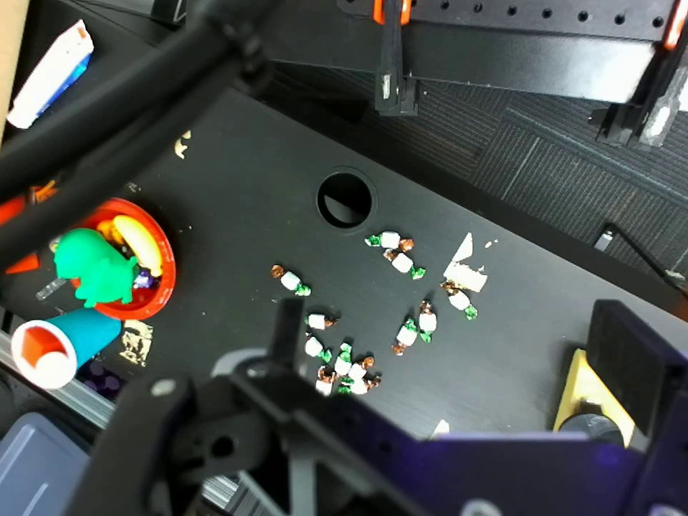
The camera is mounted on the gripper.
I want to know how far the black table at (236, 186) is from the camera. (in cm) 70.6
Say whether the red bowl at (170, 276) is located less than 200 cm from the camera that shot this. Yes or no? yes
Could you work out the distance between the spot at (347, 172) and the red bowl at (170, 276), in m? 0.281
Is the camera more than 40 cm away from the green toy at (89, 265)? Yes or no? yes
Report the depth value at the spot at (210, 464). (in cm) 11.3
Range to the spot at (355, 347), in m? 0.731
